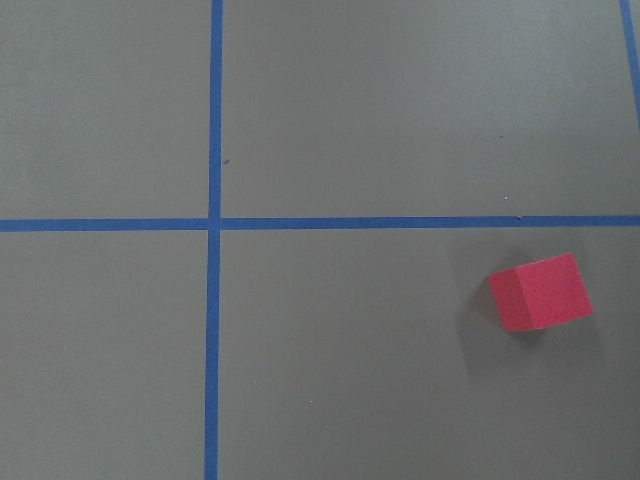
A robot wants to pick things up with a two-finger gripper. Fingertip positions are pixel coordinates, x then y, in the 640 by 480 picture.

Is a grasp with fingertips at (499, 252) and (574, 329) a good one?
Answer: Yes

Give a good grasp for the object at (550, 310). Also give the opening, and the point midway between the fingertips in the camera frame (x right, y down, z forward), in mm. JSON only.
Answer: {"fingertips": [[504, 253], [564, 332]], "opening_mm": 80, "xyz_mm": [177, 42, 383]}

